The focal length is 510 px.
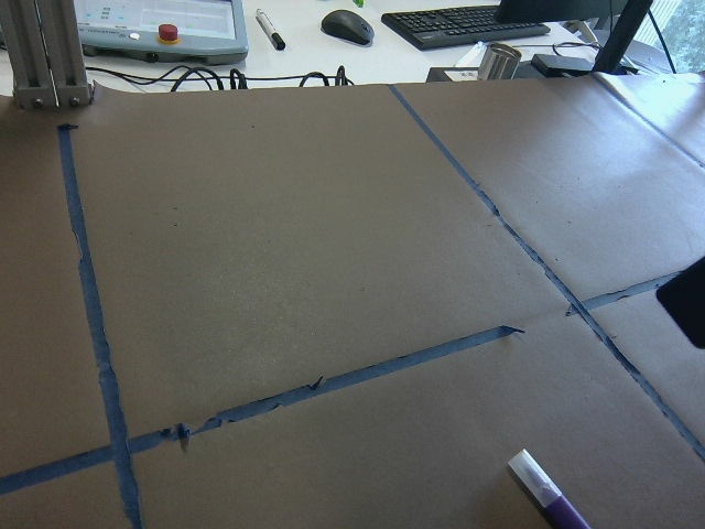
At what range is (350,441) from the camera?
34.3cm

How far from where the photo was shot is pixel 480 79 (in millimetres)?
842

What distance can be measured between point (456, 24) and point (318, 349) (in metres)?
0.991

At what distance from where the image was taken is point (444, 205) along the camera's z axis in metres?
0.542

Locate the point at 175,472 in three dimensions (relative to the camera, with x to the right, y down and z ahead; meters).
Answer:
(-0.106, 0.123, 0.306)

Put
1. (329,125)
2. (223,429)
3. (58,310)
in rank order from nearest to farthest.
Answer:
(223,429), (58,310), (329,125)

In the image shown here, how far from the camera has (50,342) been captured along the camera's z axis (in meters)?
0.346

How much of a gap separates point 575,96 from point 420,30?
409 mm

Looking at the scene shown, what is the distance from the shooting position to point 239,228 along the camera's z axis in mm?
456

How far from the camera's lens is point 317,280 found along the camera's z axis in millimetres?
434

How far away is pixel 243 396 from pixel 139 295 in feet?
0.379

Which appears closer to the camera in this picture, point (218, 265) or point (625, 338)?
point (218, 265)

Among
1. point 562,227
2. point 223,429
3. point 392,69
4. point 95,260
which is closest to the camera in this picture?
point 223,429

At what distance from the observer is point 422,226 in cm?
51.0

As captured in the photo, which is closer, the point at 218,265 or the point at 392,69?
the point at 218,265

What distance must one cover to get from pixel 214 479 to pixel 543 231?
407 millimetres

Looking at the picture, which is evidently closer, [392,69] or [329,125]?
[329,125]

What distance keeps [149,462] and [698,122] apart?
37.08 inches

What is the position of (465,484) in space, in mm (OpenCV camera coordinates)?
(74, 144, 339)

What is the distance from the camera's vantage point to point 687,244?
587 millimetres

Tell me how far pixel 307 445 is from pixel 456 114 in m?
0.501

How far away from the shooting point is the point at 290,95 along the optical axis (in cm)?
62.7

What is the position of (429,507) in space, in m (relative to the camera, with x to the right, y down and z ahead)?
(0.048, 0.152, 0.324)
